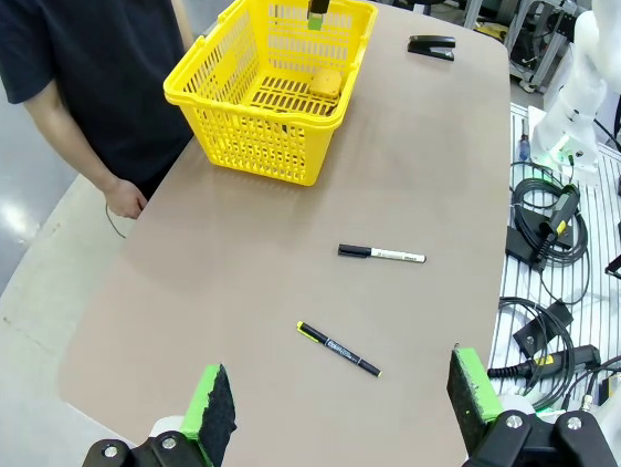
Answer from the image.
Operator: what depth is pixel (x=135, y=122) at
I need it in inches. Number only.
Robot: 28.7
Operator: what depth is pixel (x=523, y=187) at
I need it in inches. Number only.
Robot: 34.3
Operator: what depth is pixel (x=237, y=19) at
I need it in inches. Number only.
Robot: 25.5
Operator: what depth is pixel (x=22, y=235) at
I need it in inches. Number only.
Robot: 63.8
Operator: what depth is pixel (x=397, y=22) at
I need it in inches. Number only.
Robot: 37.9
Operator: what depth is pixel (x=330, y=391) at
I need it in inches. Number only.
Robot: 19.9
